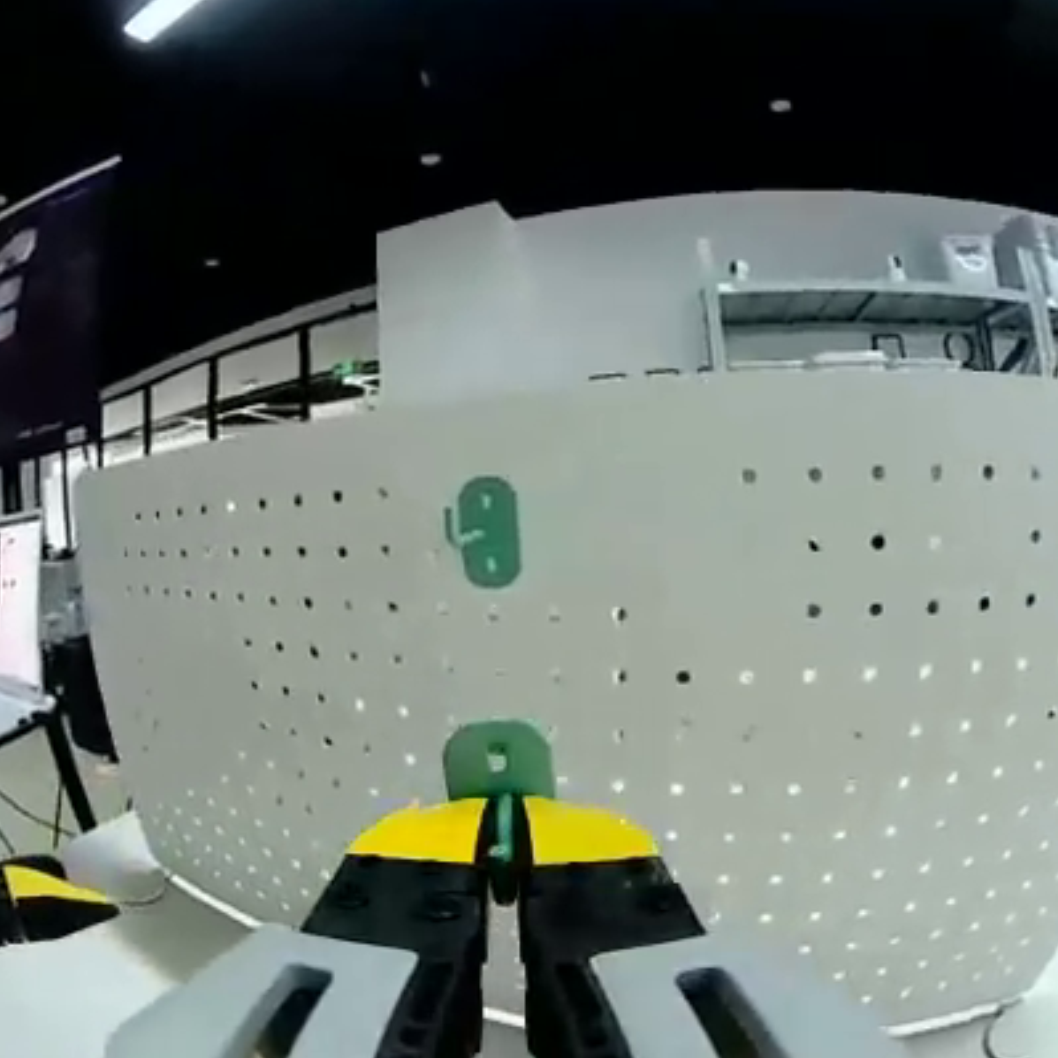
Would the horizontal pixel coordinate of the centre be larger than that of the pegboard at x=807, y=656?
No
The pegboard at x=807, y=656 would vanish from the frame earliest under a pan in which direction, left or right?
Left
